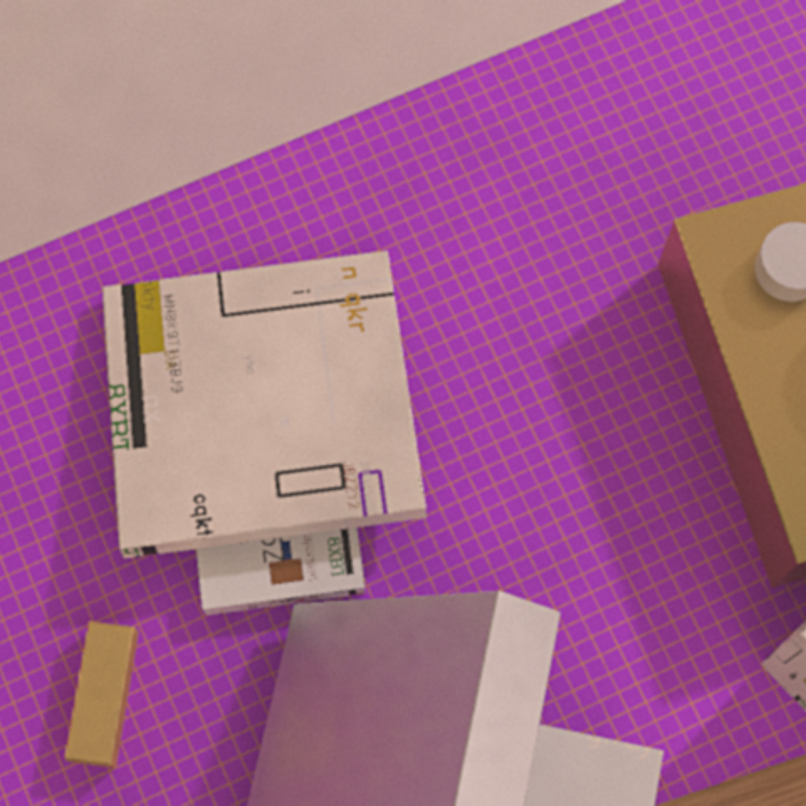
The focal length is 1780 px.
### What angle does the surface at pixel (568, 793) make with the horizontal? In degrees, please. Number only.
0

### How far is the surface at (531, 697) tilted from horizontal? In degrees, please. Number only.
34

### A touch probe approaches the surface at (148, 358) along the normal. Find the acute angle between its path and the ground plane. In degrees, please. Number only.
80

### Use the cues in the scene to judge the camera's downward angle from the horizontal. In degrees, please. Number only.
73

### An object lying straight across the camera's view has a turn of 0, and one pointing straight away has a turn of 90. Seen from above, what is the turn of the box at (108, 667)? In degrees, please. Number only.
83

